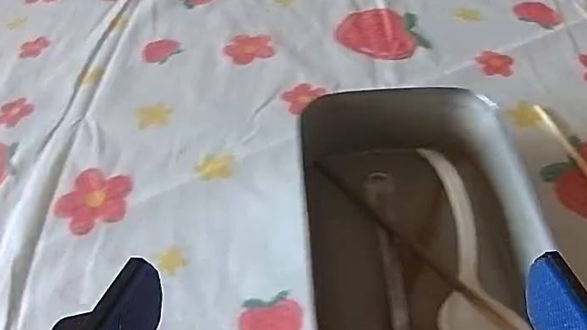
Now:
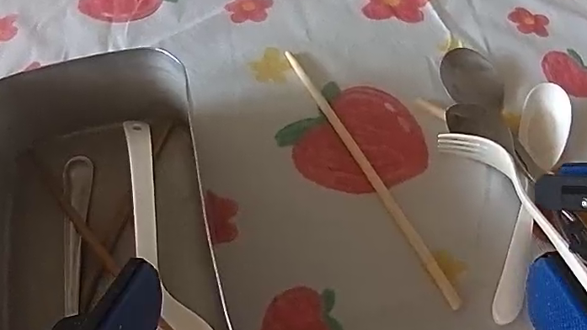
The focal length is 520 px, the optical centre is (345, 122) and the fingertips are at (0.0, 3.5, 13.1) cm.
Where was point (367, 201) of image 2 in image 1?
out of view
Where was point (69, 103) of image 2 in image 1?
[376, 125]
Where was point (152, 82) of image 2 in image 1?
[452, 117]
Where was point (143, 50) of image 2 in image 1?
[453, 90]
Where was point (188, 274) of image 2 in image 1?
[489, 274]
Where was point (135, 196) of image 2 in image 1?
[452, 210]
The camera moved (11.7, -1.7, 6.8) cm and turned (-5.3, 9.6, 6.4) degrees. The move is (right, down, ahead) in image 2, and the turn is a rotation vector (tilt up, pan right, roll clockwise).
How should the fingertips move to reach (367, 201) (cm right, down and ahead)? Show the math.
In image 1: out of view, so can't triangulate
Estimated depth ≈ 27.0 cm
Right of the camera = (x - centre x) × depth / focal length = (367 - 345) × 27.0 / 520 = 1.1 cm
Down from the camera = (y - centre y) × depth / focal length = (201 - 122) × 27.0 / 520 = 4.1 cm
Offset = (right, down, depth) - fingertips = (1.1, 4.1, 27.0) - (0.0, 3.5, 13.1) = (1.1, 0.6, 13.9) cm
Would closing now pinch that exact spot? no
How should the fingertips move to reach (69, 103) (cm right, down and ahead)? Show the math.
In image 1: (376, 125)
Lens distortion: too large to triangulate
Estimated depth ≈ 26.4 cm
Right of the camera ≈ -15.6 cm
Down from the camera ≈ -1.1 cm
Offset = (right, down, depth) - fingertips = (-15.6, -1.1, 26.4) - (0.0, 3.5, 13.1) = (-15.6, -4.6, 13.3) cm
Would closing now pinch that exact spot? no
